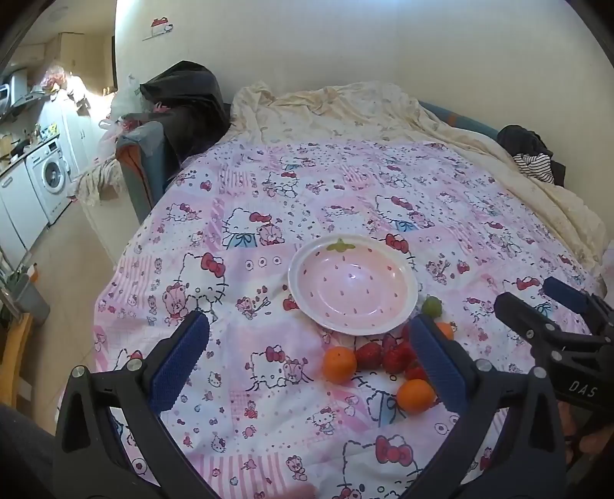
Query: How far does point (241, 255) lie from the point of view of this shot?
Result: 37.1 centimeters
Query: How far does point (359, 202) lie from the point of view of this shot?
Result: 53.0 centimeters
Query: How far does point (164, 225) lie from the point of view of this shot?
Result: 38.1 centimeters
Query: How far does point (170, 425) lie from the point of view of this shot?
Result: 16.4 centimeters
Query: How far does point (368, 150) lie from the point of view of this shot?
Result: 83.1 centimeters
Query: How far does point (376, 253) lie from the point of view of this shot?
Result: 40.5 centimeters
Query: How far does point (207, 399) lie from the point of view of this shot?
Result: 20.4 centimeters
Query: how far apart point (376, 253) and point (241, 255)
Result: 23.0 centimeters
